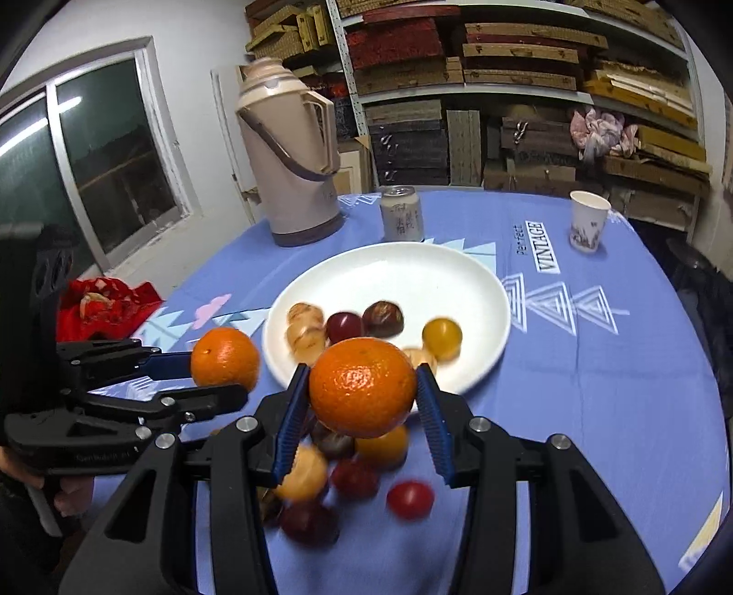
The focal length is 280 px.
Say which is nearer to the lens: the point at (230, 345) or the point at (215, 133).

the point at (230, 345)

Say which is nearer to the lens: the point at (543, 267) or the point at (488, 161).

the point at (543, 267)

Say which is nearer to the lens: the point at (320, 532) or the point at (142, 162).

the point at (320, 532)

